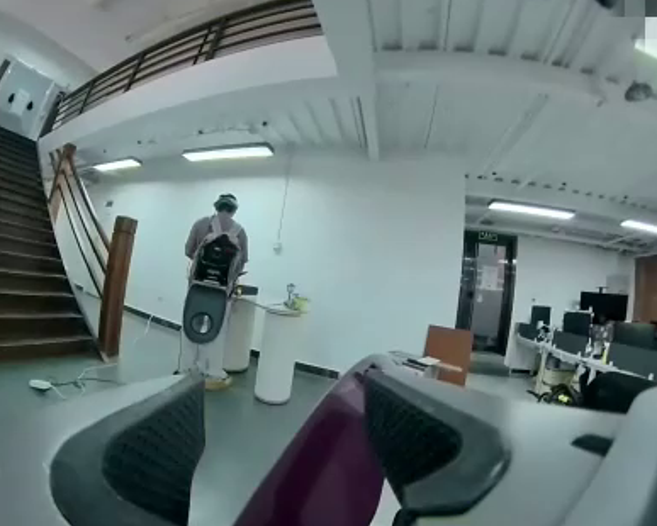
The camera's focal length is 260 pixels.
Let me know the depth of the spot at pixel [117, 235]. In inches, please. about 67.5 inches
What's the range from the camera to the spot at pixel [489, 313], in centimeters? about 463.0 centimeters
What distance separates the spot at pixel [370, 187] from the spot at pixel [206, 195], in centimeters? about 210.3 centimeters
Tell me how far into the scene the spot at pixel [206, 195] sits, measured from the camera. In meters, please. about 3.064 meters
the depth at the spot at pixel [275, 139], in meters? about 2.778 meters
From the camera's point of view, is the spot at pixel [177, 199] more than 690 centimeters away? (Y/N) N
